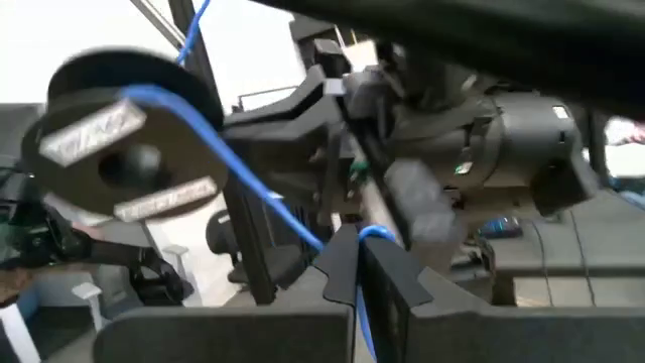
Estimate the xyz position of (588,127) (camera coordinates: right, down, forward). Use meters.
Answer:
(0.867, -0.183, 1.075)

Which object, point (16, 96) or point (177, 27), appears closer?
point (177, 27)

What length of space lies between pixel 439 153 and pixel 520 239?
0.850m

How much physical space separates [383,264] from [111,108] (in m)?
0.112

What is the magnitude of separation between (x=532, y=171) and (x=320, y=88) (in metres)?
0.135

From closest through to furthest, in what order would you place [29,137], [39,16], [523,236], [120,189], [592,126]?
[29,137], [120,189], [523,236], [592,126], [39,16]

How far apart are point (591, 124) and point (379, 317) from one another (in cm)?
132.3

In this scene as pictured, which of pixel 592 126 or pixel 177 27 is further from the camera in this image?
pixel 592 126

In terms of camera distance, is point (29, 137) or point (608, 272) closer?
point (29, 137)

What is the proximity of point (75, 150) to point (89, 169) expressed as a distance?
0.035 ft

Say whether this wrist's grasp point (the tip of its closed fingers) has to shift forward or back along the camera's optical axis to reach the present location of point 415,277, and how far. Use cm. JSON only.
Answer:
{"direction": "back", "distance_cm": 4.1}

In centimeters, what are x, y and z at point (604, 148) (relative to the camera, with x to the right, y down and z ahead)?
(91.2, -11.2, 106.6)

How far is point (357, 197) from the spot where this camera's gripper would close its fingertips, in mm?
57

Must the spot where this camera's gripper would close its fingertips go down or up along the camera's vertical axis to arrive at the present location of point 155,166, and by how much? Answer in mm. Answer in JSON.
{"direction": "up", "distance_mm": 25}

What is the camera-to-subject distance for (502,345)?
35mm

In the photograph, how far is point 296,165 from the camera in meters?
0.169

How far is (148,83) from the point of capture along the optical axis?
0.418 feet

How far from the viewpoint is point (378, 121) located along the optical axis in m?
0.156

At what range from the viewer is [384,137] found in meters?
0.154

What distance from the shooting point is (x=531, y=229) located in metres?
0.904

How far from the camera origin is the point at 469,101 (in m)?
0.161

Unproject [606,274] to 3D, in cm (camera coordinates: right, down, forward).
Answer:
(60.6, 20.2, 70.3)

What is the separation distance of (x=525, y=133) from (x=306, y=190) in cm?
12.4

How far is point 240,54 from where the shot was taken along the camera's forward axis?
2.967 meters

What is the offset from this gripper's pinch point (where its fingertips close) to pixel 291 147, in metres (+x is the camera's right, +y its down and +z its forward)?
(-0.029, -0.036, 0.052)

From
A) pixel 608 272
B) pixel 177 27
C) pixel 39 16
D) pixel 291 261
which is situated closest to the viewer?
pixel 177 27

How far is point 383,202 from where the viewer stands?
5.26 inches
